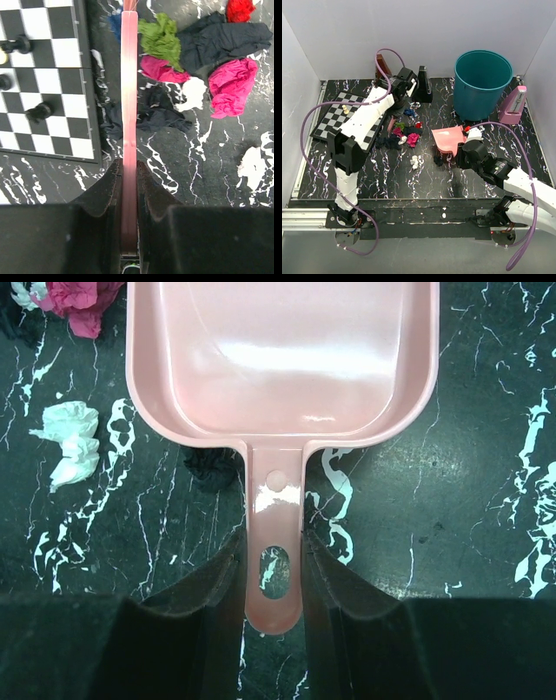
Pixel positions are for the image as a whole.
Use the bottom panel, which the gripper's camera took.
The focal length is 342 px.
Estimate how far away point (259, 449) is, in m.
0.142
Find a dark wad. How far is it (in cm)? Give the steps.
Pixel: (206, 469)
Endpoints: (187, 469), (237, 471)
Span in the image = sqrt((237 - 187)^2 + (471 - 469)^2) = 50 px
True span ≈ 3.9 cm
Depth = focal length * true span / span in the image = 342 * 3.9 / 50 = 26.7 cm
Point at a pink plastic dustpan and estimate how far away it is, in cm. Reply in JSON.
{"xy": [278, 361], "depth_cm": 17.4}
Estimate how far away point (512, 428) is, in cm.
21.6
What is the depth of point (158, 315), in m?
0.170
